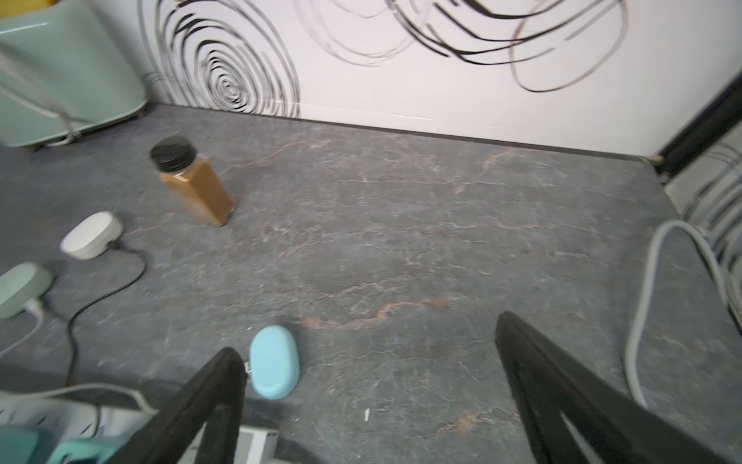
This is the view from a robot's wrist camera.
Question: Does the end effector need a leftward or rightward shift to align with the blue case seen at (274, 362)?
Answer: left

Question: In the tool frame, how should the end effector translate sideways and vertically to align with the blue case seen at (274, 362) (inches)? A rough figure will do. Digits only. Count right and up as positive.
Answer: -4, -5

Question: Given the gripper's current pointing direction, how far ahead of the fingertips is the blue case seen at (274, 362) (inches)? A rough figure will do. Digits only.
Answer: 4

